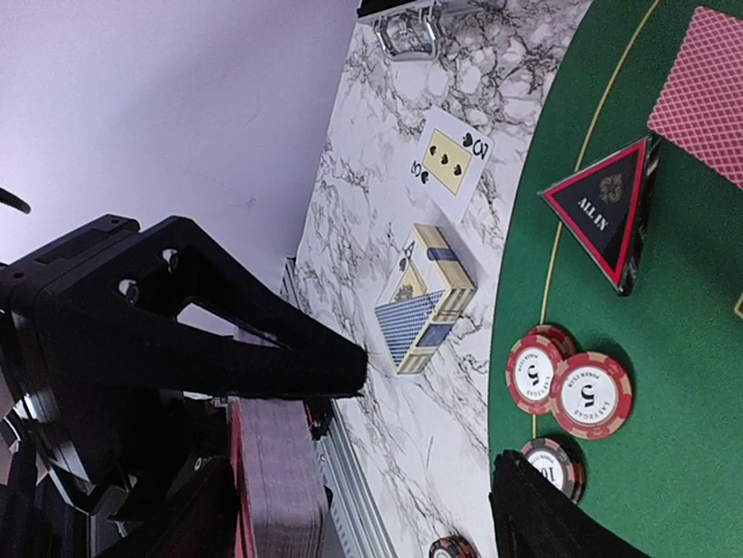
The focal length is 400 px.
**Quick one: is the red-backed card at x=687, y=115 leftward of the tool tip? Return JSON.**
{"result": false}

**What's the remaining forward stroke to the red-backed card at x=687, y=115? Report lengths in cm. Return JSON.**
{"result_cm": 6.8}

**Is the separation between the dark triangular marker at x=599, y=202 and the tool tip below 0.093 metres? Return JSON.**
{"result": false}

